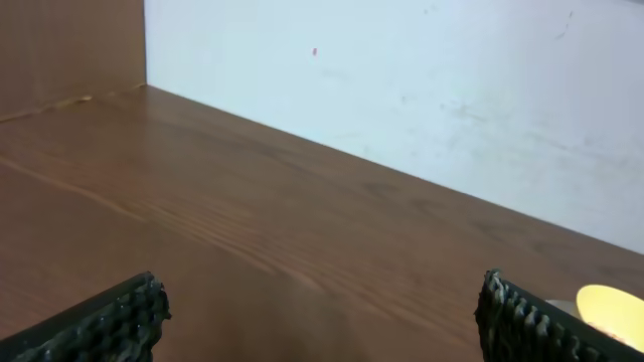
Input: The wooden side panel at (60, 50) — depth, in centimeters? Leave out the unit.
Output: 51.4
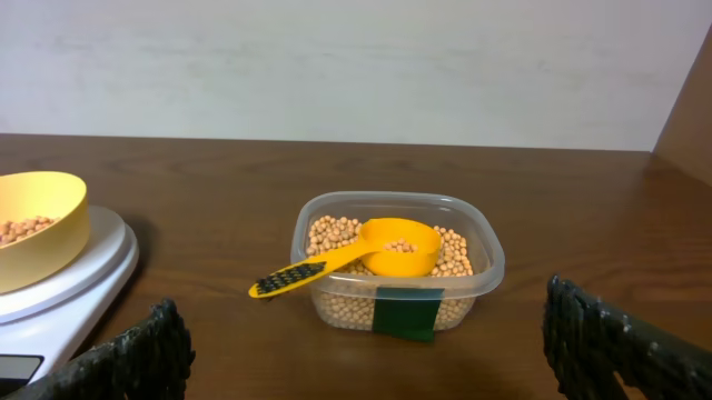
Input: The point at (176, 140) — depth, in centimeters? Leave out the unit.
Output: 59.7
